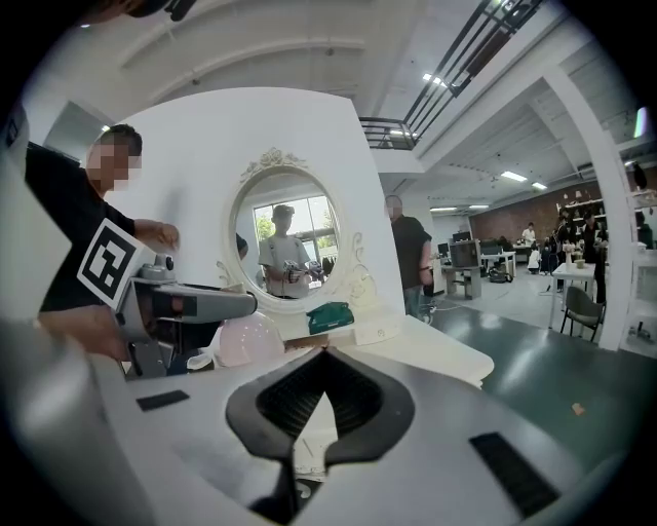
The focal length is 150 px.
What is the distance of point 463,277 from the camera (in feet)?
9.098

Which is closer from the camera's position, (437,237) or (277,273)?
(277,273)

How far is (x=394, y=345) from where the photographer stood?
17.80 inches

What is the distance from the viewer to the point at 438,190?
3.167 metres

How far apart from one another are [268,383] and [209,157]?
2.981ft

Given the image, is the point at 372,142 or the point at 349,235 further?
the point at 372,142

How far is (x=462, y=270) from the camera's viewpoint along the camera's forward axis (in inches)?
110.37

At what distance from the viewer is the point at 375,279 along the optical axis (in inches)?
24.21

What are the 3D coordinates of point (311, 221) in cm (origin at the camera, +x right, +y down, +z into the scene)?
(-7.2, -18.8, 62.3)

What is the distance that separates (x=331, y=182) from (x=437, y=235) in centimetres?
428.0

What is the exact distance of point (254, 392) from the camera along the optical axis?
0.052 m

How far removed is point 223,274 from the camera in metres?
0.556

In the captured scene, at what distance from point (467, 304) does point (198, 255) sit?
11.946 feet

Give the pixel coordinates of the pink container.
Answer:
(246, 340)

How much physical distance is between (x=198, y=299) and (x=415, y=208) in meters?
4.210

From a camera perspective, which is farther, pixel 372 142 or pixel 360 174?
pixel 372 142

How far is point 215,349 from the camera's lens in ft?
1.602

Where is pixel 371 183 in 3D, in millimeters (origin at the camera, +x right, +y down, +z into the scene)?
(190, -376, 636)
